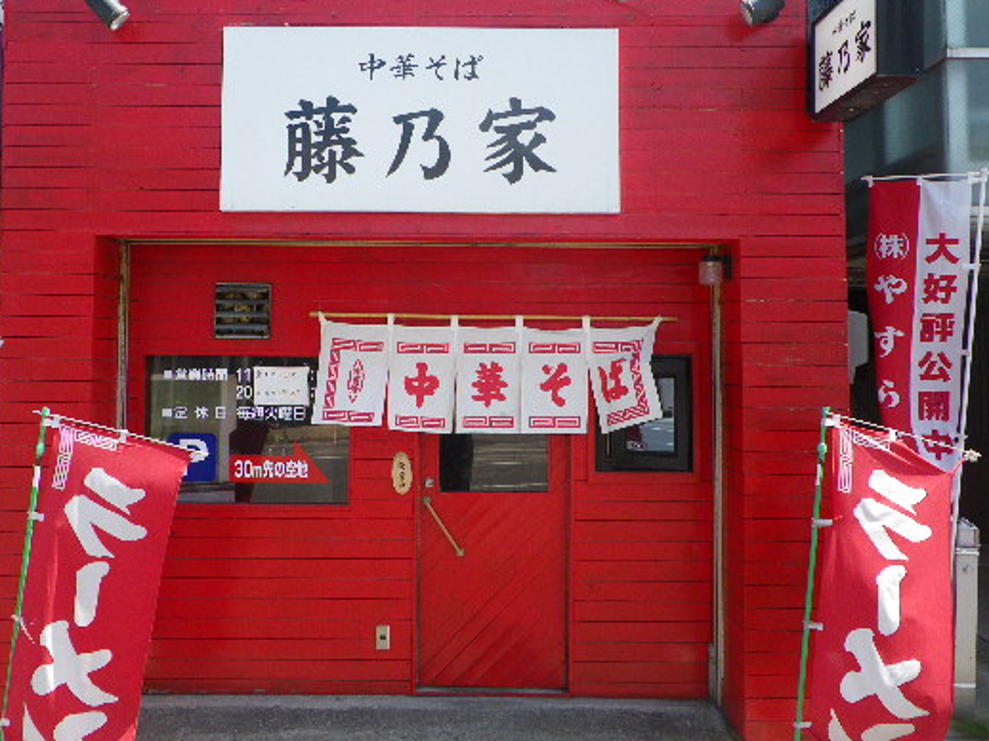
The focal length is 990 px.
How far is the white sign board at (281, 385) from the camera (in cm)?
507.1
